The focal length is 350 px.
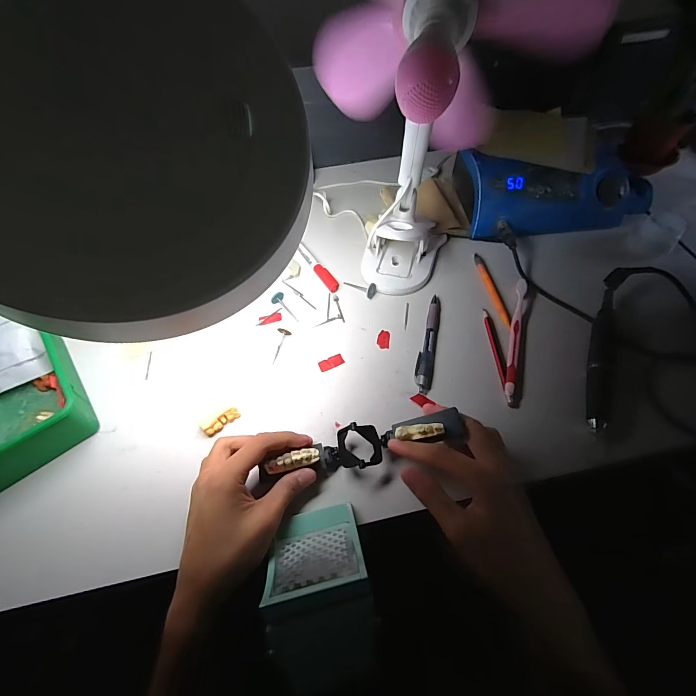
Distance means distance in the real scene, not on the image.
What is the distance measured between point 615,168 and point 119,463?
2.460 feet

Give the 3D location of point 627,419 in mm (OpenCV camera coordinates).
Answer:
(288, 74, 362)

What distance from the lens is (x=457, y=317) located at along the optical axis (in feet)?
1.461

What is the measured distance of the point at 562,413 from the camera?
368 mm

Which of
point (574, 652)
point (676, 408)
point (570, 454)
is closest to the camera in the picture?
point (574, 652)

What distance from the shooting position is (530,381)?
39.5 centimetres

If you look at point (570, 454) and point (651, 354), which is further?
point (651, 354)

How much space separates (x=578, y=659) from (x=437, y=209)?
523 mm

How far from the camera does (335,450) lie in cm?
34.8

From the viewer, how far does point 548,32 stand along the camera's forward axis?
0.336m

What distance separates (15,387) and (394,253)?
1.574 ft

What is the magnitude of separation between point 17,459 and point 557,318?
600mm

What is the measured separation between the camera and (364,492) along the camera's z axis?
0.335m

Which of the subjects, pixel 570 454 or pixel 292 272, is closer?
pixel 570 454

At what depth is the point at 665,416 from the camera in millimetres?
377

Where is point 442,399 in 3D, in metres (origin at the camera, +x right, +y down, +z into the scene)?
(0.103, 0.056, 0.384)

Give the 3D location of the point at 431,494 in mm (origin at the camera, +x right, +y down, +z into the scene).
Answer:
(69, 120, 289)

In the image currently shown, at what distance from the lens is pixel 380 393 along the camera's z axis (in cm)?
39.2

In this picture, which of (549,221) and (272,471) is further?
(549,221)

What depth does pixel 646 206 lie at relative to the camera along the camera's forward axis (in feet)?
1.690

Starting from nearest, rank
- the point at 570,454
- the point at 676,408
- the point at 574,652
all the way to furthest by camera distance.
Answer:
the point at 574,652 → the point at 570,454 → the point at 676,408

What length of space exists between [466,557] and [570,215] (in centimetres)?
47.8

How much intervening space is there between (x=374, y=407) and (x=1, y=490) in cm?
38.2
